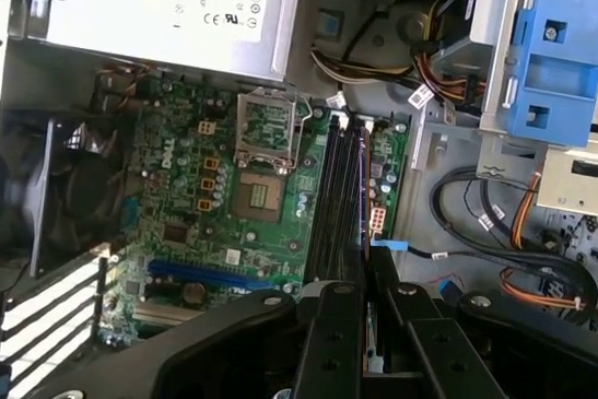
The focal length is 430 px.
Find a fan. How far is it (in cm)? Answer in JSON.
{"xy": [56, 191], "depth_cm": 24.7}
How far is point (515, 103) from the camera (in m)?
0.220
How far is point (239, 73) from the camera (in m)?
0.228
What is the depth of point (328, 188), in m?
0.371
